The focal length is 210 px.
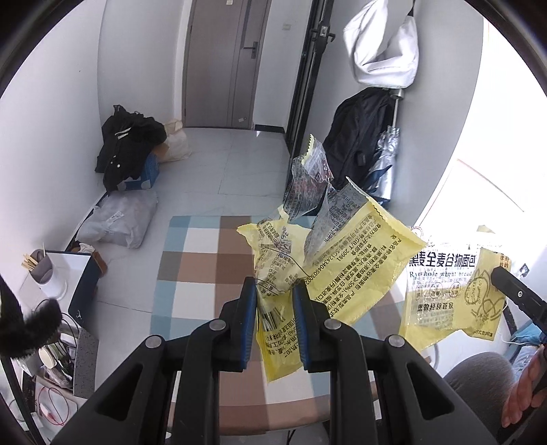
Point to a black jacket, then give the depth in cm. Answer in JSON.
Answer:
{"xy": [127, 144], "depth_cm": 81.8}

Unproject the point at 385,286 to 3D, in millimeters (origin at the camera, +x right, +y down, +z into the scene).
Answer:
(67, 32, 109)

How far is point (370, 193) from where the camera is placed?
47.5 cm

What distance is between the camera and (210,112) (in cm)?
206.5

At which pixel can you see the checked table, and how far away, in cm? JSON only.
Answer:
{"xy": [195, 270], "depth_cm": 33.0}

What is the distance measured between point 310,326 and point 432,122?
0.49 metres

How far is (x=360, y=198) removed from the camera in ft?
0.41

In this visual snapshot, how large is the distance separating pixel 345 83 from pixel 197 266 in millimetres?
886

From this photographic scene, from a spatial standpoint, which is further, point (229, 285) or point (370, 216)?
point (229, 285)

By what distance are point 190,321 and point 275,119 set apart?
2.42 meters

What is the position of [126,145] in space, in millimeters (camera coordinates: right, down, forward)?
(-746, -449, 815)

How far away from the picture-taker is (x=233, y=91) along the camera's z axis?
191.8 centimetres

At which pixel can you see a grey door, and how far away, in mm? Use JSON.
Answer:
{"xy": [222, 62], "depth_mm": 1658}

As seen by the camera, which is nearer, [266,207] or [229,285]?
[229,285]

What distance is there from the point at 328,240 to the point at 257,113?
96.60 inches

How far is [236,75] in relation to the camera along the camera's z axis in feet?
5.88

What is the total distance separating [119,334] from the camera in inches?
21.36

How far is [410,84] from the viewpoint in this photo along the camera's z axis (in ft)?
1.06

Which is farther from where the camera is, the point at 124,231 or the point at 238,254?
the point at 124,231

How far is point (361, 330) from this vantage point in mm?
292
